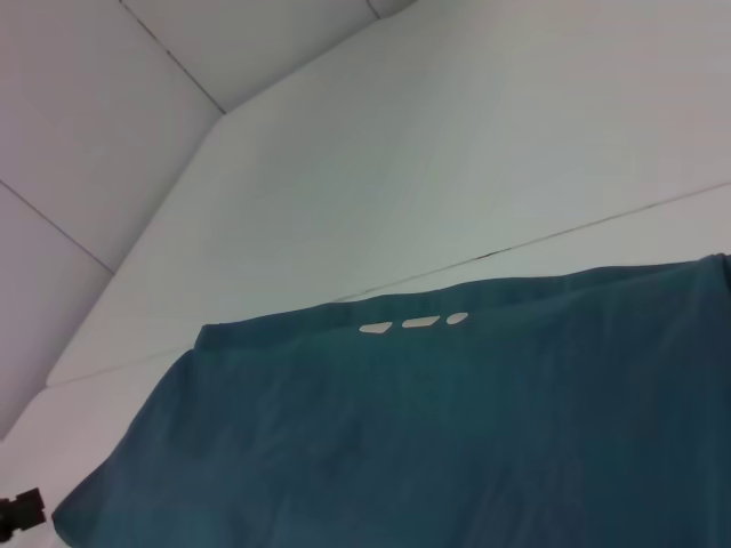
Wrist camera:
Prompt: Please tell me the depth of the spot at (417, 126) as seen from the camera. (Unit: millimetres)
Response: 712 mm

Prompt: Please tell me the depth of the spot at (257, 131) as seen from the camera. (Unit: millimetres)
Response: 1081 mm

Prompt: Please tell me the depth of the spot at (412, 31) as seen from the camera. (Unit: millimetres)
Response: 922 mm

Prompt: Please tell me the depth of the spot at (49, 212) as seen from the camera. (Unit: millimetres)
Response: 1037 mm

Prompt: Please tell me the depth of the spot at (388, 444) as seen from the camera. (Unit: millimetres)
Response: 417 mm

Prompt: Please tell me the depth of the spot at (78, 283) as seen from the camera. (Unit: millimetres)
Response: 1053 mm

